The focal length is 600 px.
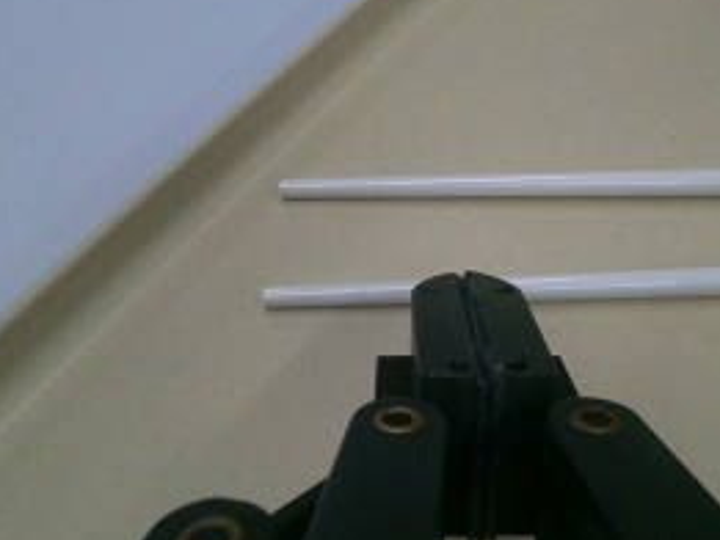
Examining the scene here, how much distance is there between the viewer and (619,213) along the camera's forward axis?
13.1 centimetres

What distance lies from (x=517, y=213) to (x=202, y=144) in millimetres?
72

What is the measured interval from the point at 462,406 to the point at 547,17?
12.9 cm

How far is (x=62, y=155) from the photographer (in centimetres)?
15.6

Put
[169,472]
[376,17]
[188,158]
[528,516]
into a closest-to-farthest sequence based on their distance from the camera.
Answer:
[528,516] → [169,472] → [188,158] → [376,17]

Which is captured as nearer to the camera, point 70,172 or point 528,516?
point 528,516

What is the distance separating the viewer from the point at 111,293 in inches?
5.09

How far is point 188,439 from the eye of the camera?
116mm

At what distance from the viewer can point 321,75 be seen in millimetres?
152

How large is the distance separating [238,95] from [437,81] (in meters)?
0.05

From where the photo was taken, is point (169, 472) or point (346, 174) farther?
point (346, 174)

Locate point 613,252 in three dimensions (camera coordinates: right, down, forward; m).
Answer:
(0.055, -0.004, 0.126)

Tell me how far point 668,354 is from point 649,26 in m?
0.09

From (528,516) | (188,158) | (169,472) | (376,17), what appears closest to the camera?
(528,516)

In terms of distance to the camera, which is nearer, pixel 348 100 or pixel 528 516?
pixel 528 516

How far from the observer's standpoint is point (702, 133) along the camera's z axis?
0.14 metres

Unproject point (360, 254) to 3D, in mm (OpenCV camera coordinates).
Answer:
(0, -3, 131)

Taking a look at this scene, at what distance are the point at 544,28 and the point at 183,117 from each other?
98 millimetres

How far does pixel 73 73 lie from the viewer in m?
0.17

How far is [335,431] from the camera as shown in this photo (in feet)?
0.37

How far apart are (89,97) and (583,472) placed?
15.6 centimetres

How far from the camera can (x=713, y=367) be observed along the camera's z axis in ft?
0.37

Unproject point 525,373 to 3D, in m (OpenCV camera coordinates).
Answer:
(0.020, 0.013, 0.071)
